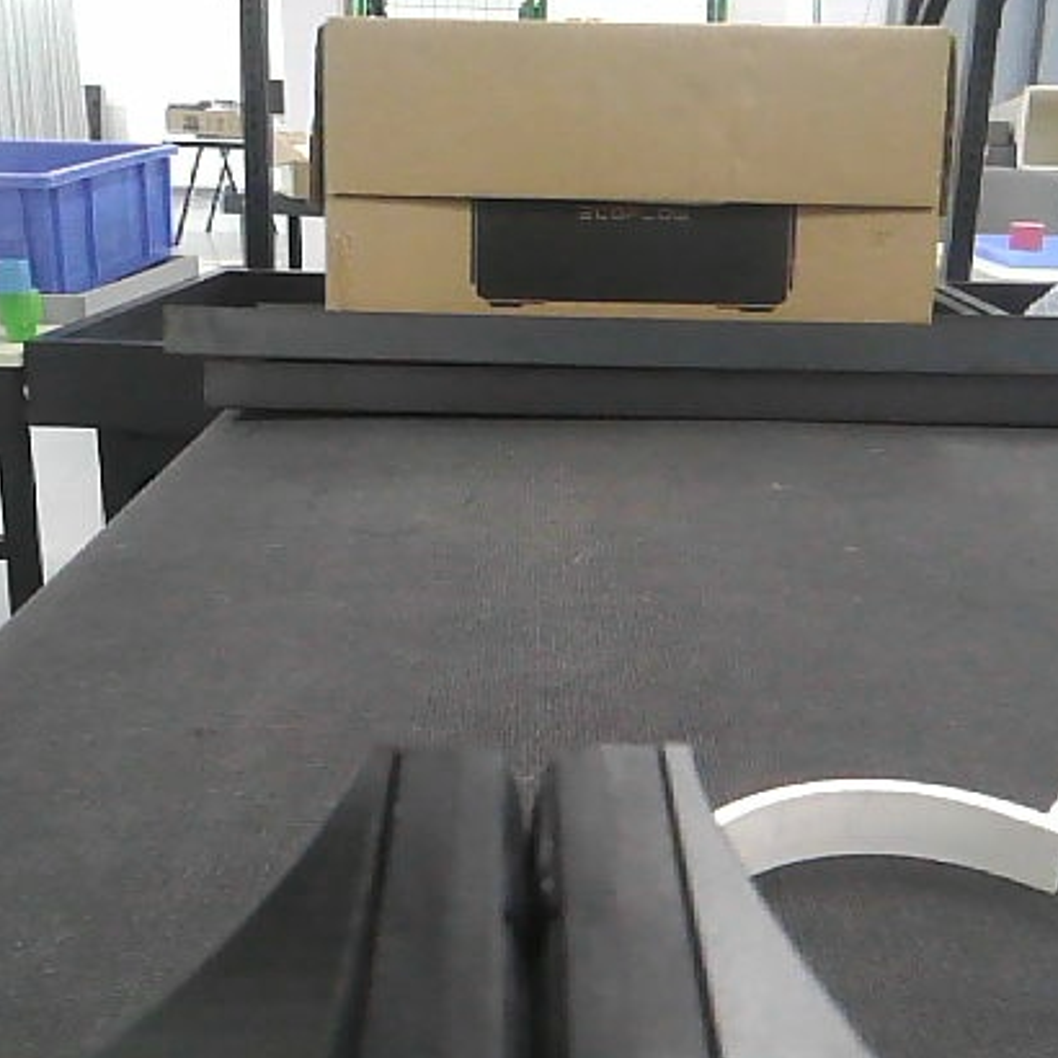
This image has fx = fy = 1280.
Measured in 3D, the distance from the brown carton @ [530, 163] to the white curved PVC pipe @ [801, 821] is 64.2 cm.
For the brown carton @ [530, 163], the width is 20.8 cm.
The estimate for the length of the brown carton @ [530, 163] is 46.4 cm.
